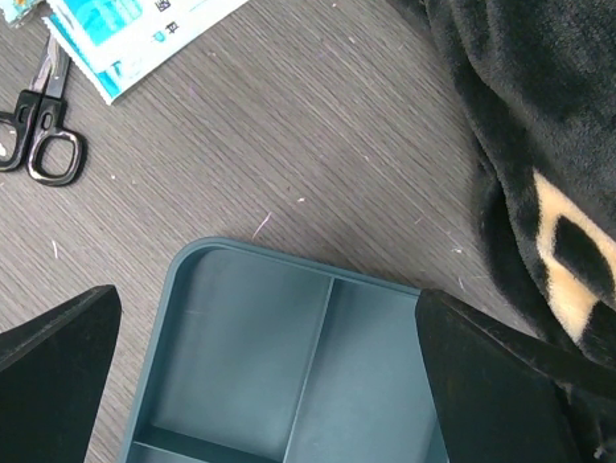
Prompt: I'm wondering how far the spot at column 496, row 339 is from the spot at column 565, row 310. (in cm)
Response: roughly 17.9 centimeters

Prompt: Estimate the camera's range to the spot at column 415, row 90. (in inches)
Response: roughly 11.1 inches

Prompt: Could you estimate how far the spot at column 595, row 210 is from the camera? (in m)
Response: roughly 0.223 meters

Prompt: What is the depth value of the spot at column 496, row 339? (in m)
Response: roughly 0.105 meters

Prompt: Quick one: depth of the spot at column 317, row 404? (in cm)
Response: roughly 27.4 centimeters

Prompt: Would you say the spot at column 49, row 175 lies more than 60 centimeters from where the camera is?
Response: nope

